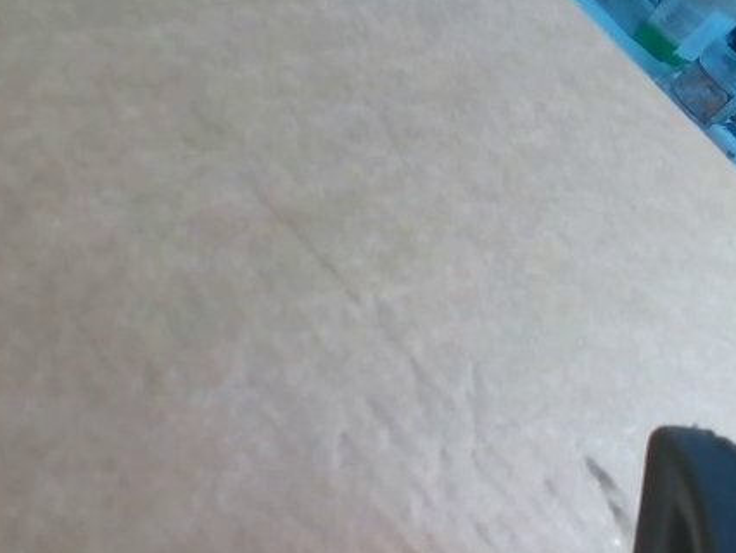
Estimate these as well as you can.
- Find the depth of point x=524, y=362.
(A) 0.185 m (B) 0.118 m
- A
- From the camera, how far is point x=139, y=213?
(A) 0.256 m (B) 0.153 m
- B
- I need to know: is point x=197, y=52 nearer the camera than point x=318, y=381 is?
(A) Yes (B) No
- B
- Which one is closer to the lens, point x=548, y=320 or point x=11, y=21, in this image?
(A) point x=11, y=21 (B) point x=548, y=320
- A
